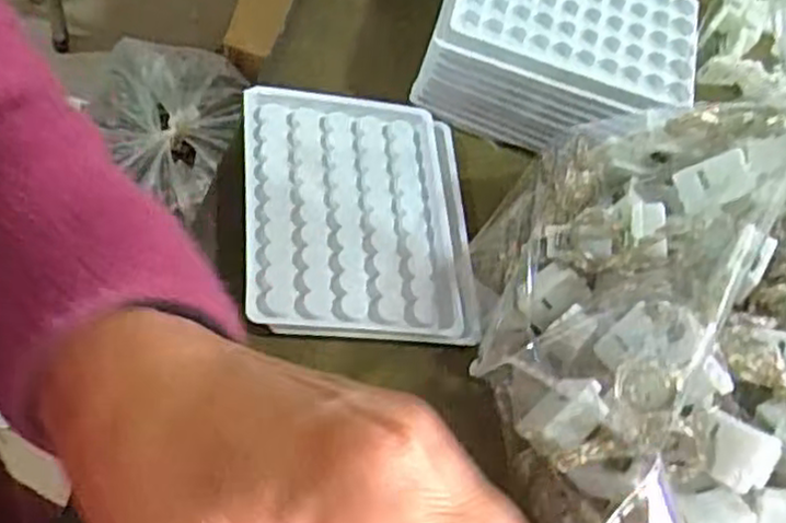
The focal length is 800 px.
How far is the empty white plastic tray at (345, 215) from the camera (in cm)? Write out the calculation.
Edges: (360, 100), (360, 340)
Physical size ≈ 11.2 cm
Size in the image = 340 - 100 = 240 px
Depth = focal length × physical size / size in the image = 800 × 11.2 / 240 = 37.3 cm
